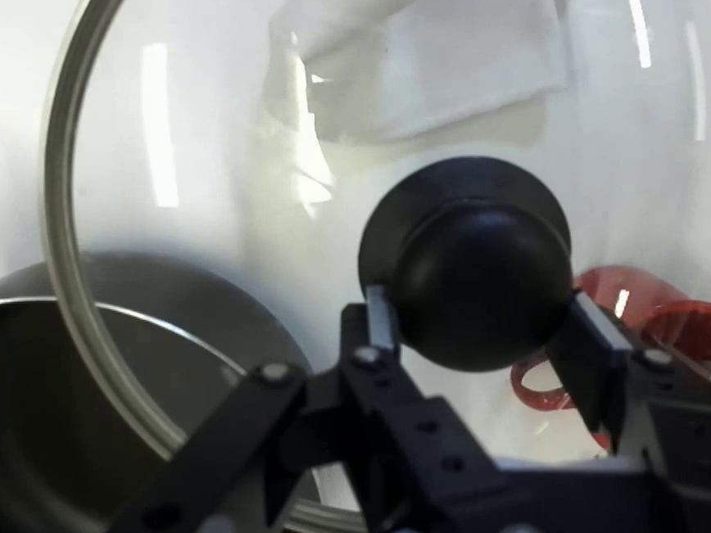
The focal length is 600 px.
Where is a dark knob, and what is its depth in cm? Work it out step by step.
Pixel: (479, 277)
Endpoints: (408, 176), (538, 349)
Size in pixels = √((538 − 408)² + (349 − 176)²) = 216 px
Physical size ≈ 5.4 cm
Distance = focal length × physical size / size in pixels = 600 × 5.4 / 216 = 15.0 cm
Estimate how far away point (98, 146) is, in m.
0.351
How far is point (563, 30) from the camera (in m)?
0.321
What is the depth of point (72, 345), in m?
0.375
